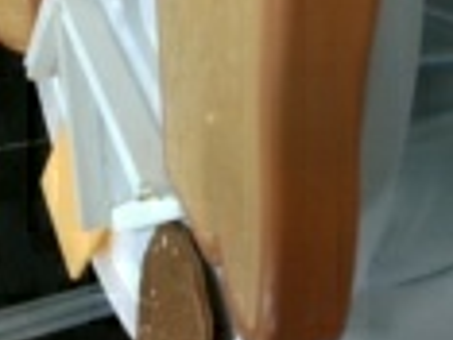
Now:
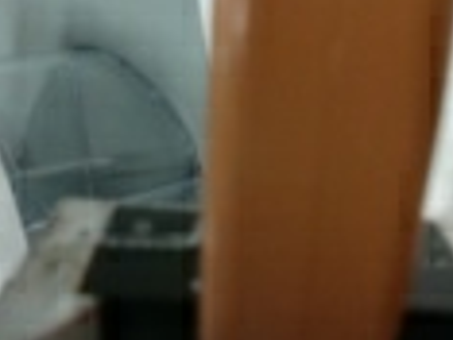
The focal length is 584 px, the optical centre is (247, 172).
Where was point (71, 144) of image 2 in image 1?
out of view
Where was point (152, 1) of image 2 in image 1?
out of view
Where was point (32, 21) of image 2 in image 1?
out of view
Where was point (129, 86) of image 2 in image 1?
out of view
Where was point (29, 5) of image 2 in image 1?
out of view
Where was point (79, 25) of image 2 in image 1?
out of view
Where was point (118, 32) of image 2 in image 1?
out of view
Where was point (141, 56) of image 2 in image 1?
out of view
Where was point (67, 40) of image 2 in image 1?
out of view
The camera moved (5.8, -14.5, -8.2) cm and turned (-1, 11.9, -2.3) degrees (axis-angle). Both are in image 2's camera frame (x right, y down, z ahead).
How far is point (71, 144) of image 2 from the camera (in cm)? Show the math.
Same point in image 1: out of view, so can't triangulate
Depth by eye ≈ 22.7 cm
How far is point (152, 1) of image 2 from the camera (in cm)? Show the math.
Same point in image 1: out of view, so can't triangulate
Depth by eye ≈ 24.5 cm
